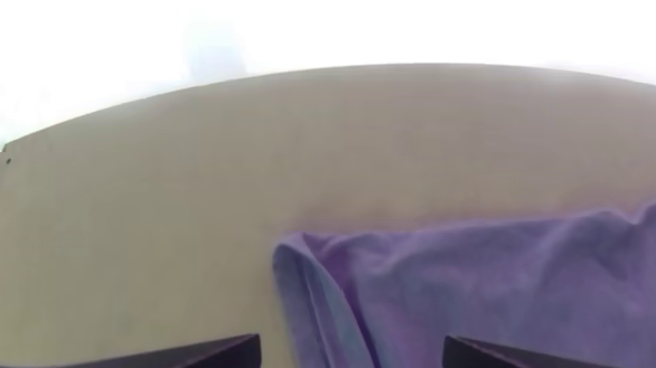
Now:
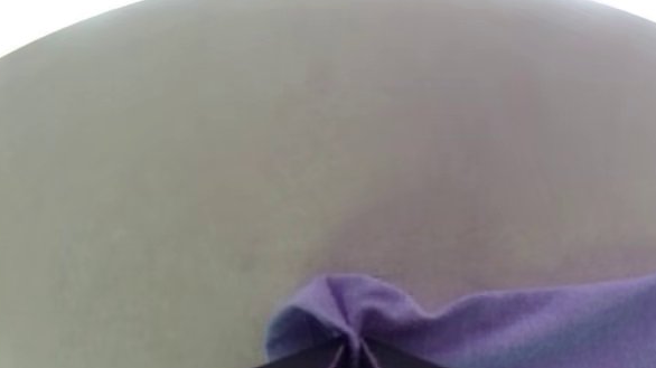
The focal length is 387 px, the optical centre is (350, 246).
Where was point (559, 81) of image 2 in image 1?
[439, 124]
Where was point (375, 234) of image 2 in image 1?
[334, 212]
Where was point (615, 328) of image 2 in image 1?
[482, 254]
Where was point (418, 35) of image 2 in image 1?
[354, 110]
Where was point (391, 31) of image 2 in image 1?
[339, 110]
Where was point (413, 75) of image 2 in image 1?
[351, 133]
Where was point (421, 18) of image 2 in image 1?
[356, 100]
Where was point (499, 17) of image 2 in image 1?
[403, 92]
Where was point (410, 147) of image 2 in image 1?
[350, 170]
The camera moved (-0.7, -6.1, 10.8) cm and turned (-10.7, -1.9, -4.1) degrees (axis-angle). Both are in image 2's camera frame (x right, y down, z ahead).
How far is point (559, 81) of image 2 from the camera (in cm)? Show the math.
Match in image 1: (439, 124)
Lens distortion: too large to triangulate
Estimated depth ≈ 13.5 cm
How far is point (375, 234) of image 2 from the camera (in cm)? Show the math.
Match in image 1: (334, 212)
Lens distortion: small
Without the rotation = (334, 212) rotated by (10.7, 1.9, 4.1) degrees = (352, 137)
Parallax in y = 137 − 234 = -97 px
Pixels from centre = 137 − 246 = -109 px
Depth = (focal length × move down − pixels from centre × move ahead) ÷ parallax = (387 × (-6.1) − (-109) × 10.8) ÷ (-97) = (-2360.7 − (-1177.2)) ÷ (-97) = -1183.5 ÷ (-97) = 12.2 cm
